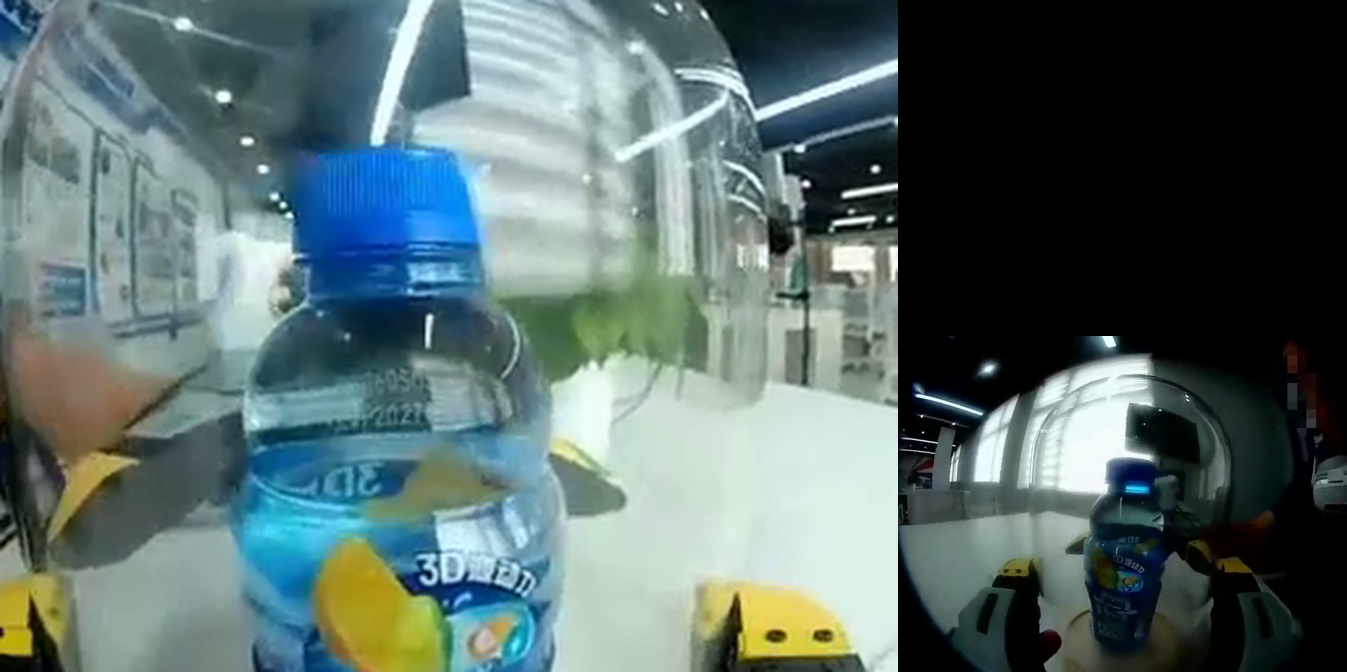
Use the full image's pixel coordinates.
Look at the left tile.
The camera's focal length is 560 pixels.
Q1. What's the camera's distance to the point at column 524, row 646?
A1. 0.090 metres.

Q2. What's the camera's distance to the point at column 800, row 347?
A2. 3.252 metres.

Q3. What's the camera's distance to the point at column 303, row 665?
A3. 0.086 metres.

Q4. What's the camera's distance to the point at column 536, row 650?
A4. 0.094 metres.

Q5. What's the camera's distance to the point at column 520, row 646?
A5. 0.089 metres.

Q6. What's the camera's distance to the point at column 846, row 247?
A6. 4.185 metres.

